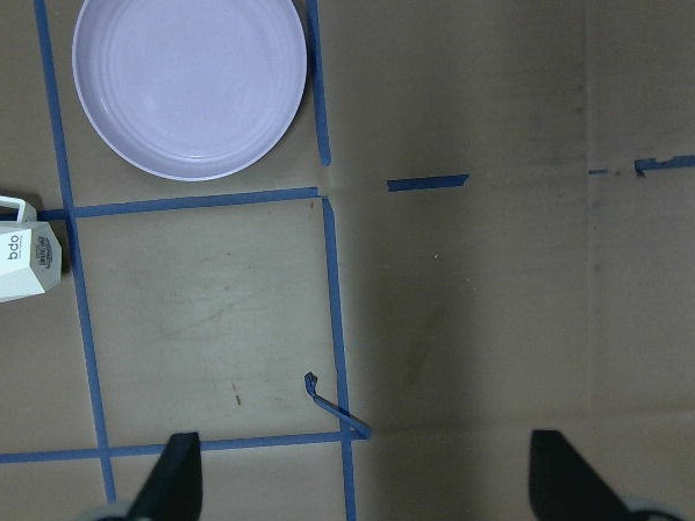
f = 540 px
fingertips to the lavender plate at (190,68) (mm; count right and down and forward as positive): [-134, -175, 332]
